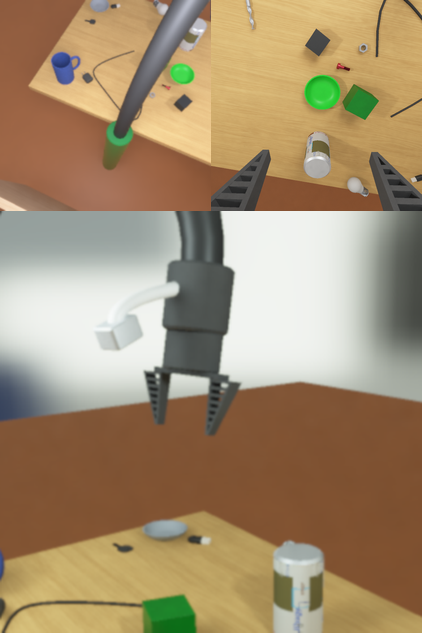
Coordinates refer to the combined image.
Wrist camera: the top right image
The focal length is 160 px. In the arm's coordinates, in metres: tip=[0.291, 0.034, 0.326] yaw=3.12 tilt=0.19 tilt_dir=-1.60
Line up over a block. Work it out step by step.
Block: pixel (317, 42)
Going straight down, the gripper lands at: (320, 77)
Offset right in the picture ≈ -0.008 m
Offset up in the picture ≈ 0.083 m
Picture right, in the arm's axes = (cos(yaw), sin(yaw)) = (cos(3.12), sin(3.12)) = (-1.000, 0.022)
Picture up, in the arm's axes = (-sin(yaw), cos(yaw)) = (-0.022, -1.000)
Move = offset right × picture right + offset up × picture up = -0.008 × (-1.000, 0.022) + 0.083 × (-0.022, -1.000) = (0.006, -0.083) m
New position = tip + move = (0.291, 0.034) + (0.006, -0.083) = (0.297, -0.049) m
Length of the move = √(0.006² + (-0.083)²) = 0.083 m
Already lined up (within 0.02 m)? 0.083 ≥ 0.02, so no
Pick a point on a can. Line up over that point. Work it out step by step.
Can: pixel (317, 155)
Going straight down, the gripper lands at: (320, 77)
Offset right in the picture ≈ -0.004 m
Offset up in the picture ≈ -0.162 m
Picture right, in the arm's axes = (cos(yaw), sin(yaw)) = (cos(3.12), sin(3.12)) = (-1.000, 0.022)
Picture up, in the arm's axes = (-sin(yaw), cos(yaw)) = (-0.022, -1.000)
Move = offset right × picture right + offset up × picture up = -0.004 × (-1.000, 0.022) + (-0.162) × (-0.022, -1.000) = (0.008, 0.162) m
New position = tip + move = (0.291, 0.034) + (0.008, 0.162) = (0.299, 0.196) m
Length of the move = √(0.008² + 0.162²) = 0.162 m
Already lined up (within 0.02 m)? 0.162 ≥ 0.02, so no
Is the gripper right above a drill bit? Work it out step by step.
Drill bit: pixel (250, 12)
Going straight down, the gripper lands at: (320, 77)
Offset right in the picture ≈ -0.164 m
Offset up in the picture ≈ 0.145 m
Picture right, in the arm's axes = (cos(yaw), sin(yaw)) = (cos(3.12), sin(3.12)) = (-1.000, 0.022)
Picture up, in the arm's axes = (-sin(yaw), cos(yaw)) = (-0.022, -1.000)
Move = offset right × picture right + offset up × picture up = -0.164 × (-1.000, 0.022) + 0.145 × (-0.022, -1.000) = (0.161, -0.149) m
New position = tip + move = (0.291, 0.034) + (0.161, -0.149) = (0.452, -0.115) m
Length of the move = √(0.161² + (-0.149)²) = 0.219 m
Lined up (within 0.02 m)? 0.219 ≥ 0.02, so no
